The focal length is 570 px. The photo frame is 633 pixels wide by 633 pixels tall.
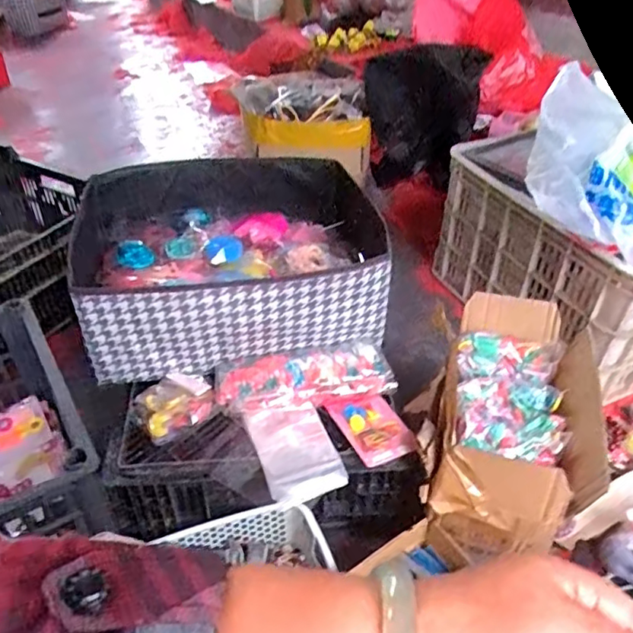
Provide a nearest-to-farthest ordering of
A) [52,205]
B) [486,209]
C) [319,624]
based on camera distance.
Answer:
[319,624], [486,209], [52,205]

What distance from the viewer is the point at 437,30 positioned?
1561 millimetres

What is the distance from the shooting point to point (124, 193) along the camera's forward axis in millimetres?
931

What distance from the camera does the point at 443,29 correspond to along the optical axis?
156.9 centimetres

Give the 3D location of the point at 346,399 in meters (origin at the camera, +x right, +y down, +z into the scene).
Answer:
(0.041, 0.113, 0.777)

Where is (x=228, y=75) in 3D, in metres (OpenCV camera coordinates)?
(-0.348, -0.952, 2.241)

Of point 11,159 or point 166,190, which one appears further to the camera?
point 11,159

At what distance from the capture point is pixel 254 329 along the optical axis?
0.747 metres

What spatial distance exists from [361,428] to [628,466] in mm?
501

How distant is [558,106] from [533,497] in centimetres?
60.5

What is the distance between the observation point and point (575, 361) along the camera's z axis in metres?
0.776

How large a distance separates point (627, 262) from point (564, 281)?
0.128m

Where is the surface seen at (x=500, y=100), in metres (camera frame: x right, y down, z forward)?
(0.484, -0.568, 1.486)

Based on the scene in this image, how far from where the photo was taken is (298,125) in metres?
1.351

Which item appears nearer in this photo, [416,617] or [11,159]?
[416,617]

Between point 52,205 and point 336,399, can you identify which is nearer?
point 336,399

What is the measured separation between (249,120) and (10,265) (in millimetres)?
631

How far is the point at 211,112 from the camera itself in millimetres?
2111

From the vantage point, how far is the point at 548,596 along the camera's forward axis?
0.742 ft

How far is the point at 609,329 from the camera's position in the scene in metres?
0.914

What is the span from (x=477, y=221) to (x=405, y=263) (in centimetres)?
65.7

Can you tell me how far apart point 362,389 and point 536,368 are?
0.837ft

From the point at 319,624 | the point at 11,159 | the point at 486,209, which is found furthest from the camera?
the point at 11,159
